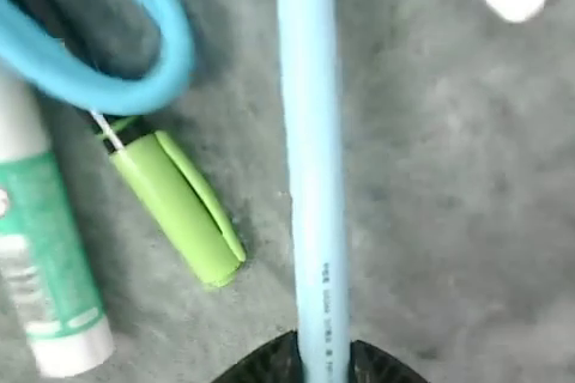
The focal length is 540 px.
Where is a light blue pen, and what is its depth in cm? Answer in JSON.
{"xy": [306, 1], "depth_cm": 10.5}
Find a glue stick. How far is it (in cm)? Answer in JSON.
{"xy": [18, 195], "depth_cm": 13.0}
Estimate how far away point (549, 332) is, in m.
0.164
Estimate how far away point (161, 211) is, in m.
0.137
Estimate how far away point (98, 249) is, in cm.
15.5
